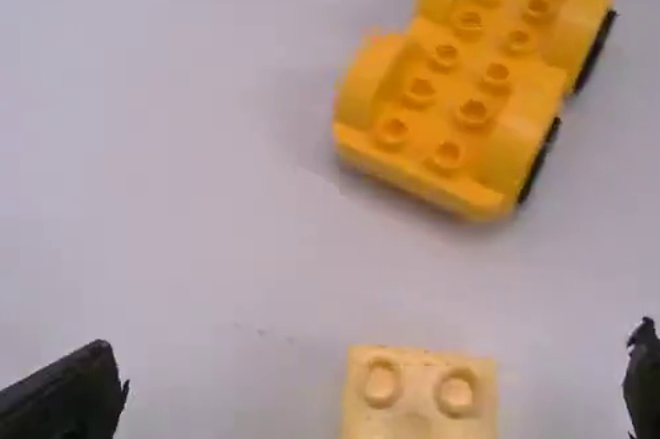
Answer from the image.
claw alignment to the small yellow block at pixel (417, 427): Right 0.8 cm; down 1.7 cm.
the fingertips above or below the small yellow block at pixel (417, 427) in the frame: Above.
